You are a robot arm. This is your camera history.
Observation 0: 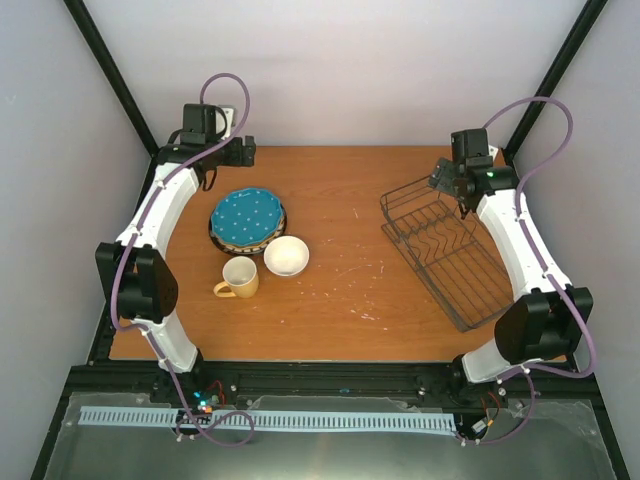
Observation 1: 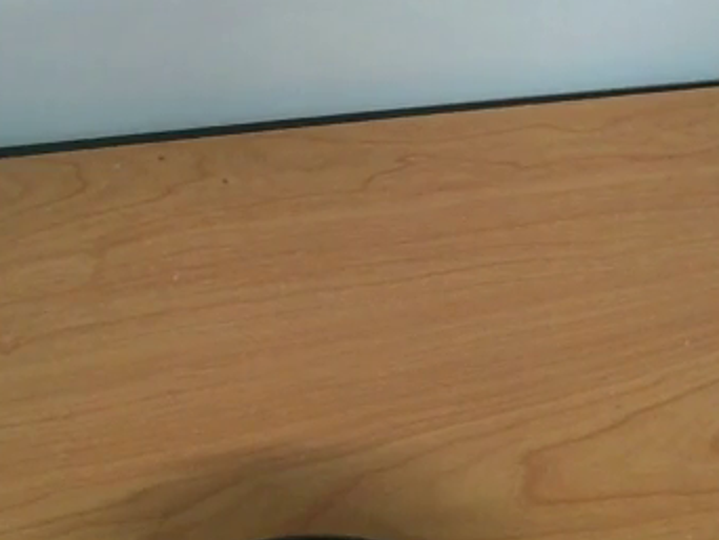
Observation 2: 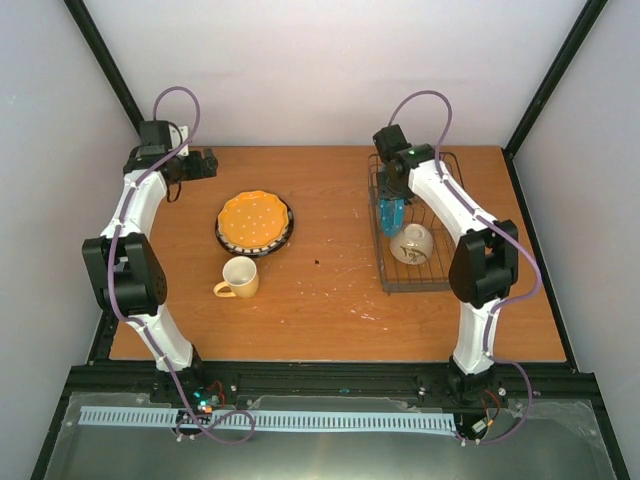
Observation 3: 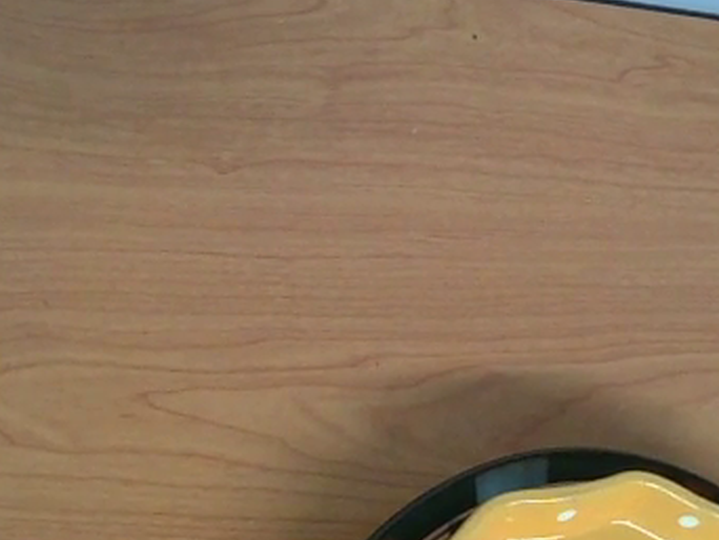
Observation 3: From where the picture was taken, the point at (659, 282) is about 34.8 cm away.
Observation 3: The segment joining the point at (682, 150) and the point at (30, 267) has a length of 28.2 cm.
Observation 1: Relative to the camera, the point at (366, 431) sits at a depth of 36.3 cm.
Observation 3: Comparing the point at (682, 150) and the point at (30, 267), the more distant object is the point at (682, 150).
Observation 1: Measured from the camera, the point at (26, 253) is 38.9 cm away.
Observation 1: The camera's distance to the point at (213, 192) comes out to 41.3 cm.
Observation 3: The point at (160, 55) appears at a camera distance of 33.4 cm.
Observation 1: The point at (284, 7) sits 37.7 cm from the camera.
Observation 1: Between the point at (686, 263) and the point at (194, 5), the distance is 26.8 cm.
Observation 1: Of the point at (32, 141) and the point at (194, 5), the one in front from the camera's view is the point at (194, 5).
